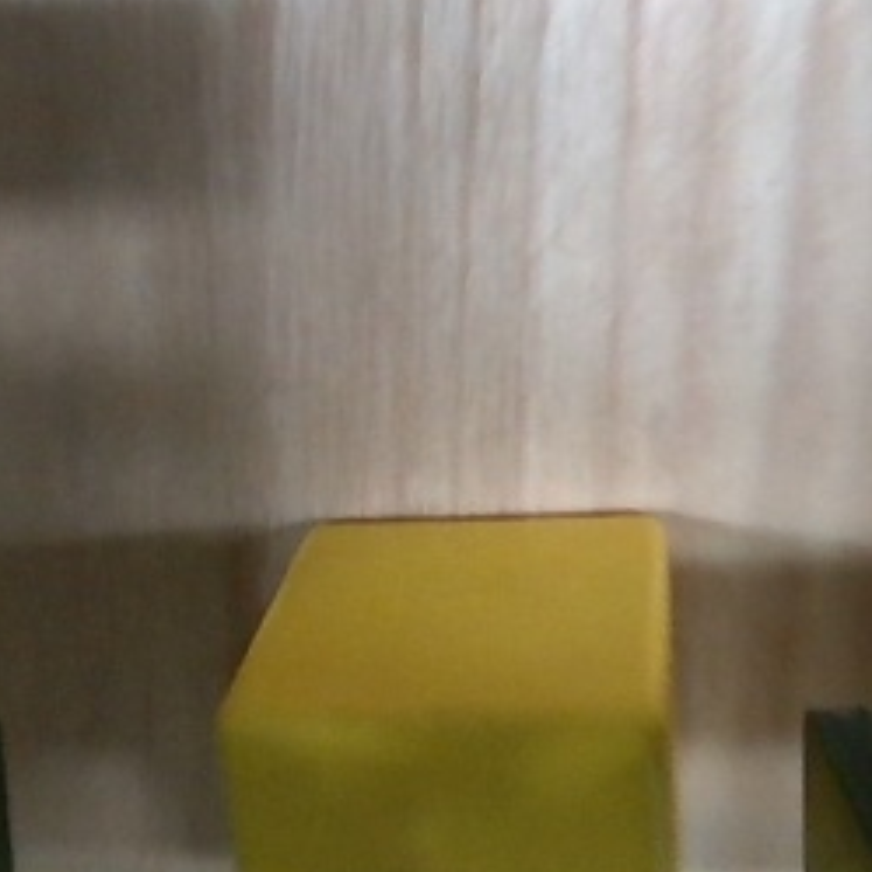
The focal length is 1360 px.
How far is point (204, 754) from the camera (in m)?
0.207
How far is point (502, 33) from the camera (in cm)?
18.0
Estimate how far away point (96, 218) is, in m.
0.189
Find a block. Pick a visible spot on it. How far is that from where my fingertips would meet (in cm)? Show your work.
Where the fingertips would meet: at (406, 737), depth ≈ 16.4 cm
Block: at (464, 800), depth ≈ 15.2 cm
Ahead = object depth - fingertip depth = 15.2 - 16.4 = -1.2 cm
Right of the fingertips ≈ 0.7 cm
Down from the fingertips ≈ 0.3 cm
Total distance = sqrt(ahead^2 + right^2 + down^2) = sqrt((-1.2)^2 + 0.7^2 + 0.3^2) = 1.4 cm
